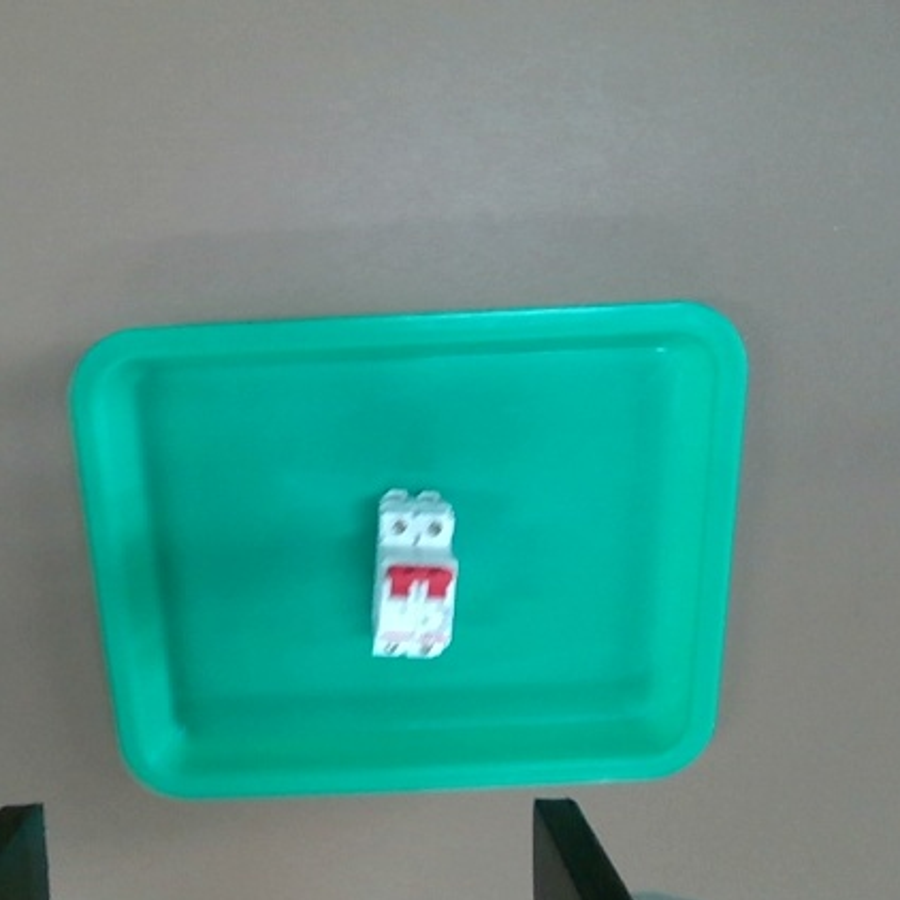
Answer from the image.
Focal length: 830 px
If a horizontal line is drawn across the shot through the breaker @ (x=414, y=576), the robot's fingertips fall below it.
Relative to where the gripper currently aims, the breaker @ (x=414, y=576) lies 0.046 m right and 0.004 m up.
